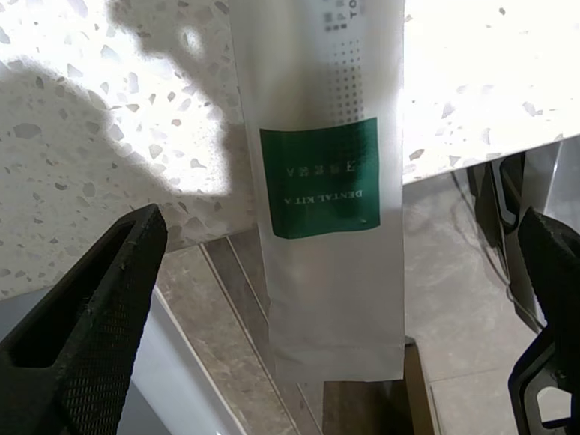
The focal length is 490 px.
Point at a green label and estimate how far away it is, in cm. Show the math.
Position in the image: (321, 161)
Opposite edges: (267, 185), (378, 174)
Size in pixels = √((378 − 267)² + (185 − 174)²) = 112 px
True size ≈ 2.7 cm
Distance from the camera = focal length × true size / size in pixels = 490 × 2.7 / 112 = 11.8 cm
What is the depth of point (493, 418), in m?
1.453
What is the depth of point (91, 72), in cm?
12.0
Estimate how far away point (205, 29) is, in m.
0.113
